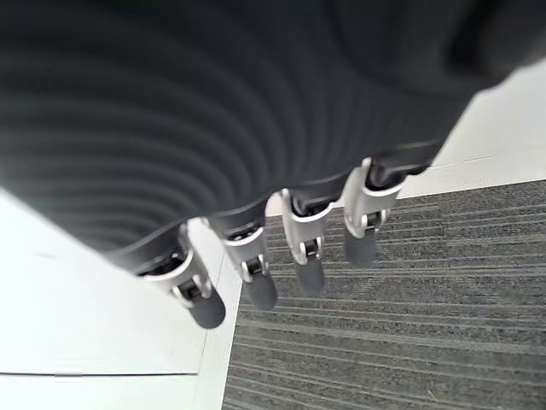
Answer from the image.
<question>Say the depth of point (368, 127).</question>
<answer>~0.078m</answer>
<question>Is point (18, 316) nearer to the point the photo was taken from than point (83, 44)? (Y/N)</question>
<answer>N</answer>
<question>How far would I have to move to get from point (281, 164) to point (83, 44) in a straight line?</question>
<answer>~0.050m</answer>
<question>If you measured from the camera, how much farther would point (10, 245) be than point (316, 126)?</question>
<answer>~0.254m</answer>
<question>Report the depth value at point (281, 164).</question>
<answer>~0.078m</answer>
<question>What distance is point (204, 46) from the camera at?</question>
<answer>~0.051m</answer>
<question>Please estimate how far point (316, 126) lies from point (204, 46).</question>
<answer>~0.033m</answer>
